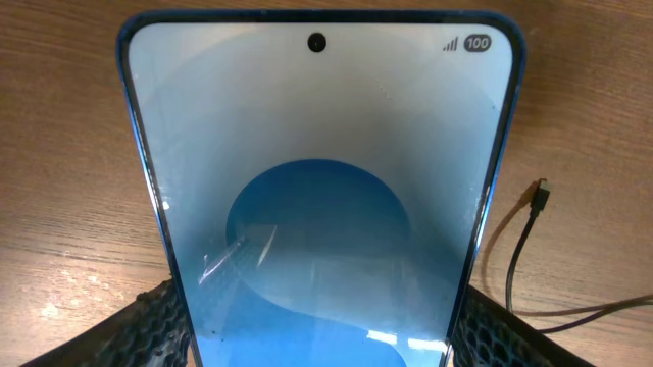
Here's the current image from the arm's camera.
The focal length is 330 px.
Query: Does the phone @ (321, 204) sit beyond the 2in mark from the camera?
[A] Yes [B] No
Result: [A]
Query: From the camera, how far is the spot at pixel (545, 48)?
[A] 7in [B] 10in
Result: [B]
Query: Compute the depth of the spot at pixel (330, 325) in camera coordinates.
[A] 6in [B] 14in [C] 4in [D] 9in
Result: [C]
Query: Camera distance of the spot at pixel (405, 204)?
[A] 3in [B] 2in [C] 5in
Result: [A]
Query: what is distance of the spot at pixel (320, 303) to the camera
[A] 2in [B] 3in
Result: [B]
